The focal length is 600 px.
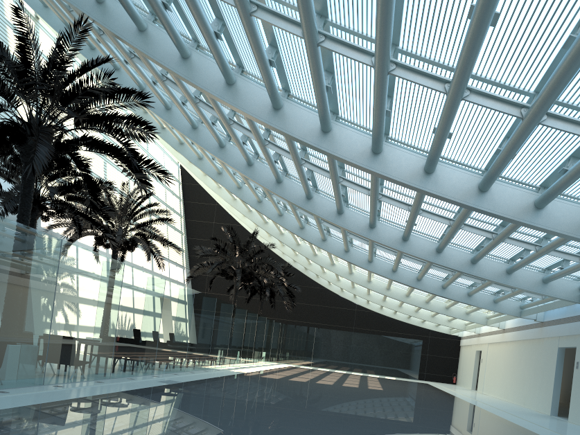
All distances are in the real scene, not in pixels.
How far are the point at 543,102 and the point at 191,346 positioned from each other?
14.8m

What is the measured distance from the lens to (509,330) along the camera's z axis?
85.5 feet

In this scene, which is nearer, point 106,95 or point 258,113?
point 258,113

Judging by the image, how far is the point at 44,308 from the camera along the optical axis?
416 inches

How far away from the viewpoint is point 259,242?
42.5m

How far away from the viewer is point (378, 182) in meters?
12.5

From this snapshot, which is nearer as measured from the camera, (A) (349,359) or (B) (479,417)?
(B) (479,417)

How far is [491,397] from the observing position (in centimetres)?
2684

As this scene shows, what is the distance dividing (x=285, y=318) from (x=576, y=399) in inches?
1022

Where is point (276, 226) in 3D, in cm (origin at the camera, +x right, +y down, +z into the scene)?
(-59, 45, 2776)

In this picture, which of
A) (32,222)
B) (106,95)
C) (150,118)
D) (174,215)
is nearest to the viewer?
(106,95)

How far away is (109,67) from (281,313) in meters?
25.5

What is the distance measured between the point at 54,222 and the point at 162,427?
57.7 ft

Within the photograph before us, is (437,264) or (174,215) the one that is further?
(174,215)

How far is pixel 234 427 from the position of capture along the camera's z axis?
8.42 m

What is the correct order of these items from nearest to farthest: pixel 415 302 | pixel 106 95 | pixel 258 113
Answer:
pixel 258 113, pixel 106 95, pixel 415 302

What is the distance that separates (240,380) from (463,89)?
44.3ft

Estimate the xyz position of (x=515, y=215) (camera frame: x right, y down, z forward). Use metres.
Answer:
(3.77, -0.04, 10.20)

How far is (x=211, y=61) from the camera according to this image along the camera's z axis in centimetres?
1146

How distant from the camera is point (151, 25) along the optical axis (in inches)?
463

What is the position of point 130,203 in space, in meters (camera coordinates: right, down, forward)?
(-5.96, -0.45, 23.37)

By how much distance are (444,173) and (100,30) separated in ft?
30.6

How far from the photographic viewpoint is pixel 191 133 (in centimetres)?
1783
